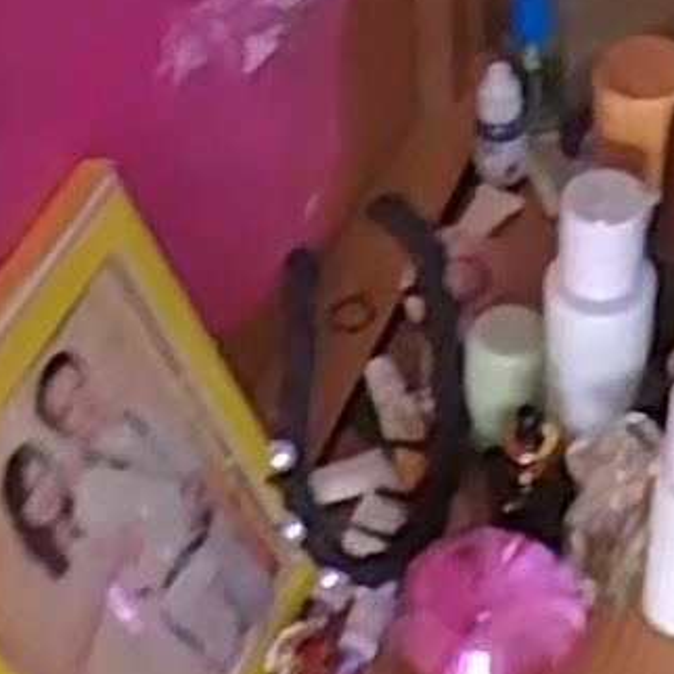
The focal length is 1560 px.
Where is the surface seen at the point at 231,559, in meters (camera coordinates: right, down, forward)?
(-0.042, 0.088, 0.614)

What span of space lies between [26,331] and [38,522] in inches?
2.52

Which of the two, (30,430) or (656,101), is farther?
(656,101)

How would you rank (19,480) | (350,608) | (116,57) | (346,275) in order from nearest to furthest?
(19,480) → (116,57) → (350,608) → (346,275)

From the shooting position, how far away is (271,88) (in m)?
0.579

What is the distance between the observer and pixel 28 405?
0.510 m

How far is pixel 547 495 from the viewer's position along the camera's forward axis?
2.016 ft

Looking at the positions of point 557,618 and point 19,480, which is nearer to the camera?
point 19,480

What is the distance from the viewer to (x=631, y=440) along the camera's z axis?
23.68 inches

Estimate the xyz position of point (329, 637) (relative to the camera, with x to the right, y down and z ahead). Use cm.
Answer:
(-0.3, 12.2, 62.9)

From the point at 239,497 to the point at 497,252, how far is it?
0.646 ft

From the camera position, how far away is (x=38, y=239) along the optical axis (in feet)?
1.676

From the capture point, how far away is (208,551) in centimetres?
60.3

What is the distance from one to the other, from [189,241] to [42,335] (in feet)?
0.385

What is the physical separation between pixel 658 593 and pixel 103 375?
238mm

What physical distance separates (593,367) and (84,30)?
23.4 centimetres

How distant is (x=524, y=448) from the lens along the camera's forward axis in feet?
2.036

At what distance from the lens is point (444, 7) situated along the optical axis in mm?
805

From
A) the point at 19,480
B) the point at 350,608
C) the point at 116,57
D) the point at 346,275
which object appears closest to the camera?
the point at 19,480

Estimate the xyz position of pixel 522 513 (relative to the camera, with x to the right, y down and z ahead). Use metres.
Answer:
(0.075, 0.071, 0.623)

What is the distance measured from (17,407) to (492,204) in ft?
1.169

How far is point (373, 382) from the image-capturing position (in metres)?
0.714
